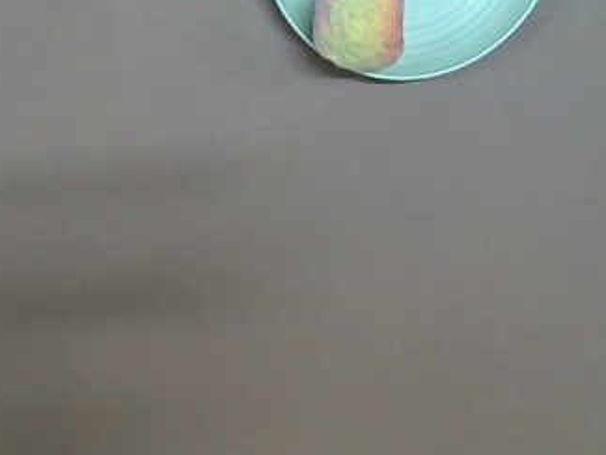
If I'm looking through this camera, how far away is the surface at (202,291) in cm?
63.1 cm.
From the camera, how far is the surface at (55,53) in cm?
57.3 cm.
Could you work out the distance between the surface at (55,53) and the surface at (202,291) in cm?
23.7 cm.
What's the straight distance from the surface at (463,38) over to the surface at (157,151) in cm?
26.3 cm.
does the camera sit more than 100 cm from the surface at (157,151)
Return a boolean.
False
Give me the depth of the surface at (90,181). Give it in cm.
60.1 cm.
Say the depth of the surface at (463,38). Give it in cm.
58.5 cm.
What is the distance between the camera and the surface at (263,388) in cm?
65.8 cm.
